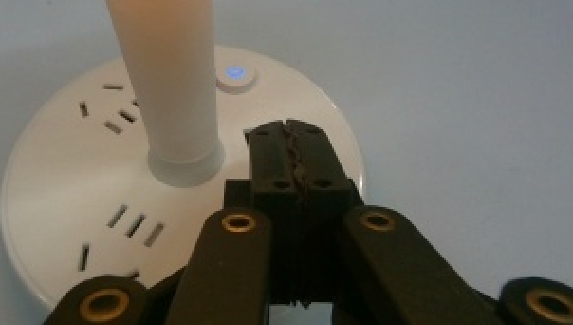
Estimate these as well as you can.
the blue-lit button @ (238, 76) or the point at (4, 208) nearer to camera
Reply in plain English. The point at (4, 208), I think.
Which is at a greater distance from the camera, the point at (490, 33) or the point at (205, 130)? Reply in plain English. The more distant is the point at (490, 33).
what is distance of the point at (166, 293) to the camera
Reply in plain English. It's roughly 2.5 inches from the lens.
